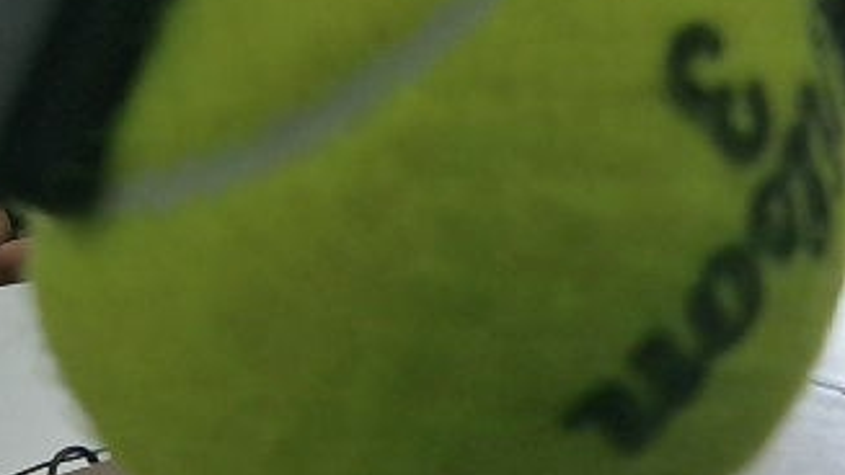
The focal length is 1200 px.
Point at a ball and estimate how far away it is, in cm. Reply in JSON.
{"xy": [450, 274], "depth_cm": 12.9}
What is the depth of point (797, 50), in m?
0.142
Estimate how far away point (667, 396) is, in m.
0.139
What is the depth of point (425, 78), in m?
0.127
